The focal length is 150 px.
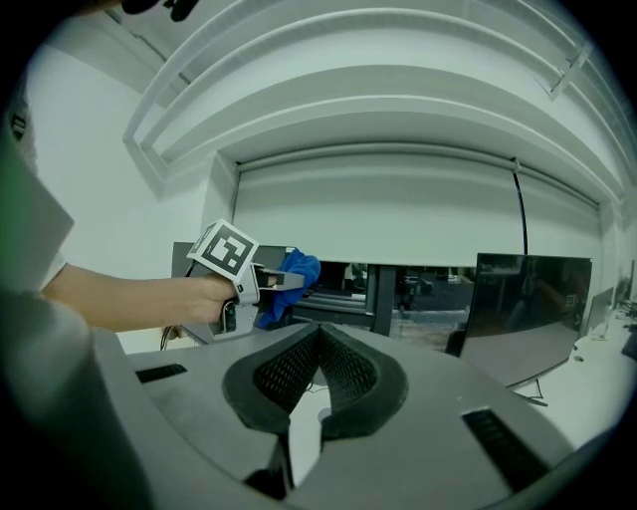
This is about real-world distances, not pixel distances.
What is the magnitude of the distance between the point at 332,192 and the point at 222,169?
2.403 feet

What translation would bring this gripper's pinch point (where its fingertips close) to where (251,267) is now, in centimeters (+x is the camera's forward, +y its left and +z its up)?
(9.4, 9.0, 3.0)

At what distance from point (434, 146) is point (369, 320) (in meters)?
0.96

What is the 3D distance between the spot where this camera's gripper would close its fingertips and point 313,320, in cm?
76.0

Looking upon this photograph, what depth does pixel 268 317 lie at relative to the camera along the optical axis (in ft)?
0.90

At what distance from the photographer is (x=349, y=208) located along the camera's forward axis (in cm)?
71.1

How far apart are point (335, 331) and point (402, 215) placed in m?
0.70

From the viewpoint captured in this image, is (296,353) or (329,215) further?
(329,215)

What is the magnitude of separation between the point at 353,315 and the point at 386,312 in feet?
0.55

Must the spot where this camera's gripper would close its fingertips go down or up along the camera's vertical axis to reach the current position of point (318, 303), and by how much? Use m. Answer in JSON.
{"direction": "down", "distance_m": 0.235}

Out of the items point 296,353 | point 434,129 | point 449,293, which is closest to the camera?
point 296,353

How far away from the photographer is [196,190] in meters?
0.80

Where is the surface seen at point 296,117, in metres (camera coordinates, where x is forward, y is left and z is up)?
(0.582, 0.117, 0.650)

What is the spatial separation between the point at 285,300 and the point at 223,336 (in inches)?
4.74

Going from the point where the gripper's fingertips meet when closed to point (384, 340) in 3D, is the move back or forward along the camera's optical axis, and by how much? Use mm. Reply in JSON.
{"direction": "back", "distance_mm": 25}

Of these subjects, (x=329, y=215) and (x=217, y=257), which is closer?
(x=217, y=257)

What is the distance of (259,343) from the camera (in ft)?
0.25

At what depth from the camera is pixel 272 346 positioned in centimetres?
7.5

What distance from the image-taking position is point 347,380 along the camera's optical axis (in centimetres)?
7.0

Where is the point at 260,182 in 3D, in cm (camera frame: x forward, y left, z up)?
(86.9, 37.9, 43.3)

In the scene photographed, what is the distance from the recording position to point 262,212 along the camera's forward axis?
846 millimetres

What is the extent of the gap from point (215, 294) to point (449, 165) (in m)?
1.04

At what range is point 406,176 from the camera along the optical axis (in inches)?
25.36

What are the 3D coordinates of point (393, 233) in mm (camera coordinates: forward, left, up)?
(650, -338, 81)

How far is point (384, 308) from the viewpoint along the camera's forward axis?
2.175 feet

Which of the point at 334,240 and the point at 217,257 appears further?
the point at 334,240

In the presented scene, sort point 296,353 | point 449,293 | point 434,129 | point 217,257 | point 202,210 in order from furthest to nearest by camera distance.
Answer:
point 202,210 > point 449,293 > point 434,129 > point 217,257 > point 296,353
